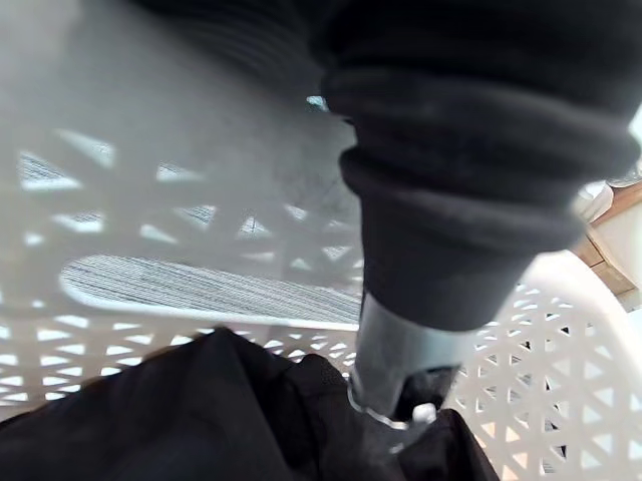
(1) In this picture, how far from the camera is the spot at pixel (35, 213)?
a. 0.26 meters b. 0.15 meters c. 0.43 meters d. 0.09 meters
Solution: d
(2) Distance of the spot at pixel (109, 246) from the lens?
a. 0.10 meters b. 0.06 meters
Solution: a
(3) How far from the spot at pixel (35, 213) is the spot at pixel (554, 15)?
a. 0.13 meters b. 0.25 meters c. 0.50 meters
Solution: a
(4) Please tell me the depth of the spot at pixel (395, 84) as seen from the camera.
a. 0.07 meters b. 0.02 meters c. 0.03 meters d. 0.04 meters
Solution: d
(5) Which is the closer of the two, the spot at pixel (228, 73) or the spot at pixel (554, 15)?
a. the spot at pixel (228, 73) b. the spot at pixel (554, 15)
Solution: b
